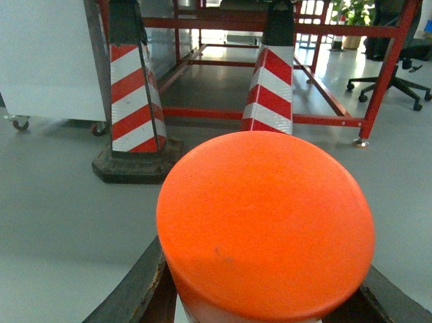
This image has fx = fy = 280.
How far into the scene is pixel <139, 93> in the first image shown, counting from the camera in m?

1.048

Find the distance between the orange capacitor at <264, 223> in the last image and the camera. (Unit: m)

0.060

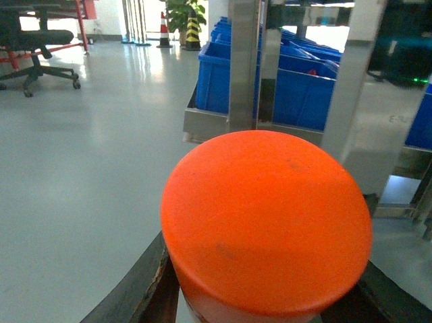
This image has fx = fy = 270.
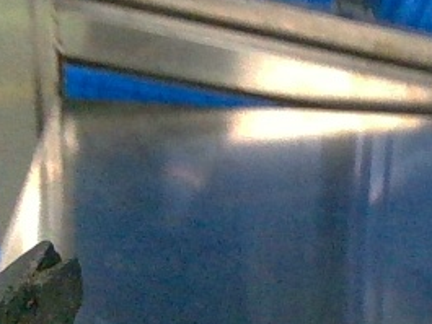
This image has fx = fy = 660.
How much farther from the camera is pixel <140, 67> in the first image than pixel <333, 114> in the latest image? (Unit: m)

0.427

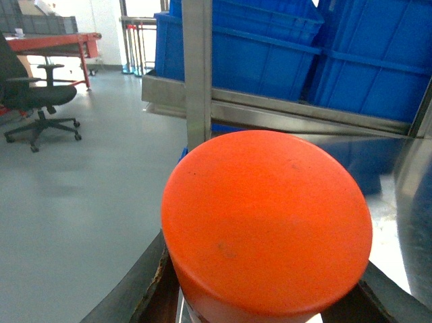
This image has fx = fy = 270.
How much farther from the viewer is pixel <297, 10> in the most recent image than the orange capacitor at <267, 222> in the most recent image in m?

0.800

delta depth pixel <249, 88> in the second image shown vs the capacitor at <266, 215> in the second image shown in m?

0.651

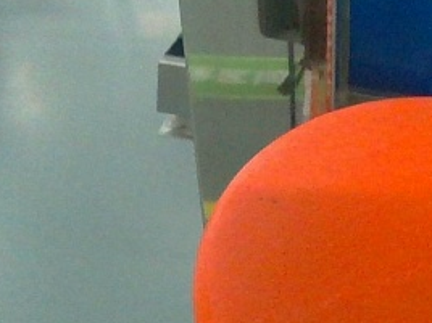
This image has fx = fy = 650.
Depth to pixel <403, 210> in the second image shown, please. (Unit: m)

0.926

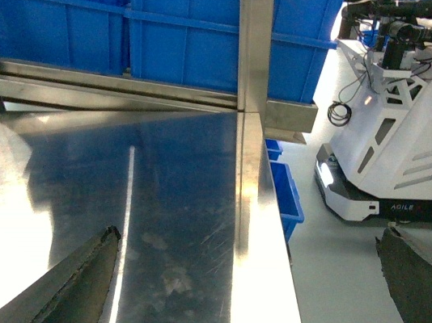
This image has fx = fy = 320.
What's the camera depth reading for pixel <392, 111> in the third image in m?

0.608

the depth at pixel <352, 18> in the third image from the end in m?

0.671

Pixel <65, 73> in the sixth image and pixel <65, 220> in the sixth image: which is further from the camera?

pixel <65, 73> in the sixth image

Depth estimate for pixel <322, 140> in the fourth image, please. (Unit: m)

0.709

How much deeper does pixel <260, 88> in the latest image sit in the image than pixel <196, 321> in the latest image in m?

0.406

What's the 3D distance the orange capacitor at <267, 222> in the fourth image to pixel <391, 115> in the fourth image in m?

0.897

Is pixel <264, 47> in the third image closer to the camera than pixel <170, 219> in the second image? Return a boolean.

false

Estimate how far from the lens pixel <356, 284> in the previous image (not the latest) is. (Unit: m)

0.059

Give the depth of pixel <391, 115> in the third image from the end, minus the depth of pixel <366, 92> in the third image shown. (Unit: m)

0.193

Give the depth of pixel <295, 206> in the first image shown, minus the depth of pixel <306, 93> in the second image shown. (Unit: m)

-0.746

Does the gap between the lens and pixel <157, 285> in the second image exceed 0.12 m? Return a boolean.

false

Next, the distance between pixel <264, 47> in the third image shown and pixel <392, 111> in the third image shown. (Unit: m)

0.138

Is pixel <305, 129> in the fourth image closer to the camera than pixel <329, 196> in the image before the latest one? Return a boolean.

false

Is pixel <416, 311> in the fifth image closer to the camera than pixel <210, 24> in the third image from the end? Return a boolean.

true

